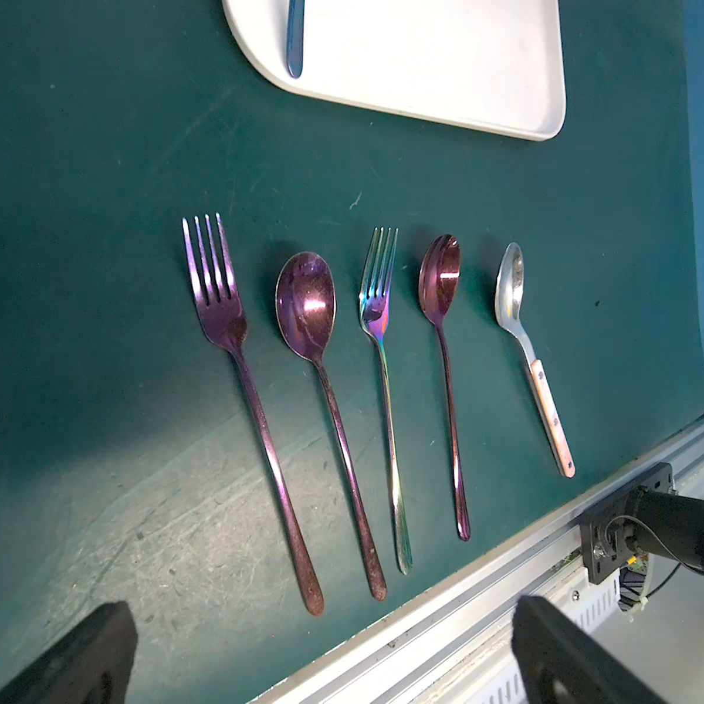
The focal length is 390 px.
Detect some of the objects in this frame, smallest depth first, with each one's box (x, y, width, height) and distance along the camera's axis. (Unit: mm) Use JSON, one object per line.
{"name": "purple metal fork", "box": [182, 213, 142, 402], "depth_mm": 200}
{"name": "purple metal spoon", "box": [276, 252, 111, 349], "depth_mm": 210}
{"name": "rainbow metal fork", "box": [359, 228, 53, 346], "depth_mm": 251}
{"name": "purple metal spoon", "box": [418, 234, 53, 307], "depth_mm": 266}
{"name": "white plastic tray", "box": [224, 0, 342, 140], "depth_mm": 307}
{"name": "silver spoon white handle", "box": [527, 359, 48, 119], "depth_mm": 346}

